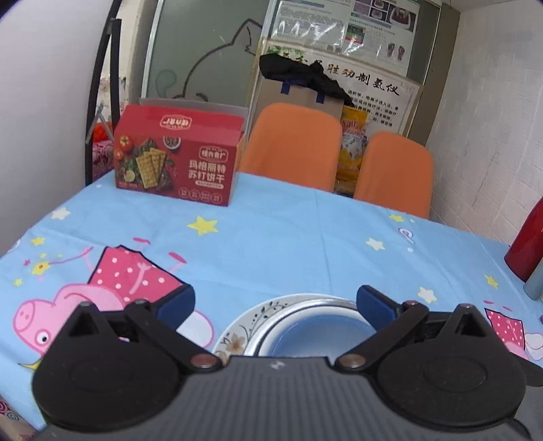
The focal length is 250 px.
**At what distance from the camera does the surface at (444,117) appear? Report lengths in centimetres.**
It's about 112.0 centimetres away.

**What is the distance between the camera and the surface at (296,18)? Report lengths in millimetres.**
It's roughly 1036 millimetres from the lens.

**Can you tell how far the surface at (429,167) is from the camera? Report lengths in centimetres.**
About 97.7 centimetres from the camera.

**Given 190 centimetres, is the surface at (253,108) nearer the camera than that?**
yes

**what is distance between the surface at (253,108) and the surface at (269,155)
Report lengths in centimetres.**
Somewhere around 42.0 centimetres.

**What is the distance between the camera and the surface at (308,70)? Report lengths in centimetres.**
The camera is 108.0 centimetres from the surface at (308,70).

